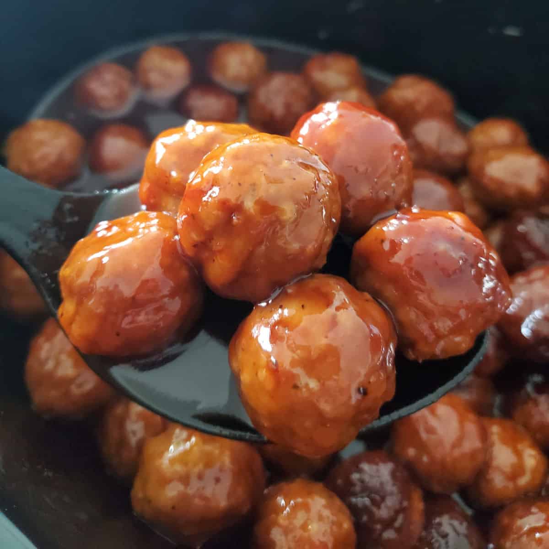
Is it pixel 127,267 or pixel 58,251 that's farther from the camera? Pixel 58,251
Camera distance of the glazed meatball @ 298,357? 13.0 cm
Pixel 132,267 to the glazed meatball @ 298,357, how far? 3.1 cm
For this image, determine the depth of pixel 324,144. 15.1 cm
please estimate depth for pixel 132,267 14.0 cm
what is distance between pixel 58,251 and pixel 324,144 5.6 cm
